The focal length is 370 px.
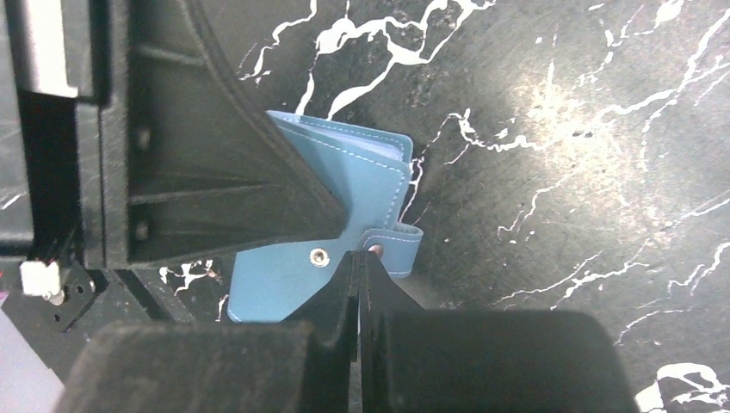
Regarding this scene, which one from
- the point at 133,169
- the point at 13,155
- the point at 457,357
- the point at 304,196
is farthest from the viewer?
the point at 304,196

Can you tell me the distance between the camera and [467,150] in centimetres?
16.7

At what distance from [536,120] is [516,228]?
4.7 cm

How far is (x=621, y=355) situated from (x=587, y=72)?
12.4 centimetres

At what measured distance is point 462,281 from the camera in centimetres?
18.0

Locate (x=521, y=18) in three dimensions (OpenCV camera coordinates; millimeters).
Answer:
(63, -78, 149)

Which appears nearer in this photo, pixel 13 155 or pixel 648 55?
pixel 13 155

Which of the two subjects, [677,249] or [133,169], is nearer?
[133,169]

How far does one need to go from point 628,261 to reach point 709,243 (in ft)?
0.093

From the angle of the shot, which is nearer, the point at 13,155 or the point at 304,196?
the point at 13,155

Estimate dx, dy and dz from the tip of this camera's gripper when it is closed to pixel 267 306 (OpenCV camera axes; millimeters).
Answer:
(-38, 28, 26)

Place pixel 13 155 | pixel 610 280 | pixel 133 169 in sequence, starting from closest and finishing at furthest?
1. pixel 13 155
2. pixel 133 169
3. pixel 610 280

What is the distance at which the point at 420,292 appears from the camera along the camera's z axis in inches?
7.40

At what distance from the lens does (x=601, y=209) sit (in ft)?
0.509

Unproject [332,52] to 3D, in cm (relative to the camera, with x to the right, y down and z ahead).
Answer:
(-1.6, -7.5, 17.6)

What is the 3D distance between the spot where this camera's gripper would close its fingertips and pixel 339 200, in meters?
0.024

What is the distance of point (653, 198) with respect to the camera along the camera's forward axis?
148 mm

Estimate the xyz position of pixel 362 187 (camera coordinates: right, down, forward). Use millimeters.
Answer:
(-1, -10, 155)

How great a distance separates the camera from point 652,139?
144 mm

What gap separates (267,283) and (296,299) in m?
0.017

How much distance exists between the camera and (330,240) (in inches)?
6.32

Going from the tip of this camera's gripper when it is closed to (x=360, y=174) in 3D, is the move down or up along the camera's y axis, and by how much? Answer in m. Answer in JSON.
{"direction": "up", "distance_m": 0.033}

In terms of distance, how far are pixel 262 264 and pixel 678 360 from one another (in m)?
0.187

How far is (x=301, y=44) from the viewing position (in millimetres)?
180

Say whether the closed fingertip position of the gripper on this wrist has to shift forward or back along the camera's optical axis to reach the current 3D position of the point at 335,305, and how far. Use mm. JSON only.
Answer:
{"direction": "back", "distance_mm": 62}

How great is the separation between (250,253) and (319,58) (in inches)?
3.88

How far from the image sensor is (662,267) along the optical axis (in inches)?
6.01
